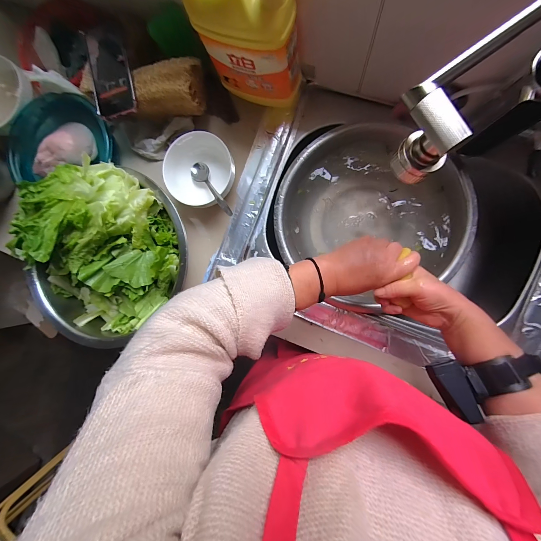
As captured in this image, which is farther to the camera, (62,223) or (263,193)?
(263,193)

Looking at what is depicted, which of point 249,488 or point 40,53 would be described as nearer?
point 249,488

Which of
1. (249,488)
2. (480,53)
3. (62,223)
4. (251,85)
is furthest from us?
(251,85)

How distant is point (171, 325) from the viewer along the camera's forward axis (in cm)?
24.3

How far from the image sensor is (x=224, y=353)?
0.868ft

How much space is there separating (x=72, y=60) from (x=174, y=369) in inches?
26.67

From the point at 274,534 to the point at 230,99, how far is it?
0.622 m

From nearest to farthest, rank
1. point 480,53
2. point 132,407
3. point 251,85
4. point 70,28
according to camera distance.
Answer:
point 132,407 < point 480,53 < point 251,85 < point 70,28

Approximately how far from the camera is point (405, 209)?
51.6 centimetres

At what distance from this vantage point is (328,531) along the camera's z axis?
142 mm

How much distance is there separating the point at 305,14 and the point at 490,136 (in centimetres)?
35.1

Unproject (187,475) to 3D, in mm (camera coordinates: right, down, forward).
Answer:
(-54, 135, 171)

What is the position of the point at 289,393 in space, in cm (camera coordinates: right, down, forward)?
(1.8, 11.4, 24.3)

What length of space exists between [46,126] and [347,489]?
80.5cm

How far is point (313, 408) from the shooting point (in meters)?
0.218

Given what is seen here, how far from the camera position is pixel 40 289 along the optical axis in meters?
0.489

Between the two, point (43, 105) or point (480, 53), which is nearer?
point (480, 53)

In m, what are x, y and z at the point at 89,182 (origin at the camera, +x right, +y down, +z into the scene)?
(-0.284, -0.139, 0.411)

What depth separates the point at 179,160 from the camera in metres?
0.499

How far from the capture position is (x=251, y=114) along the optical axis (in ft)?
1.729

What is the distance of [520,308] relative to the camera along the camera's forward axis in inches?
17.82

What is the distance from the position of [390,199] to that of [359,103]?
7.55 inches

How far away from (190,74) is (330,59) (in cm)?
24.9
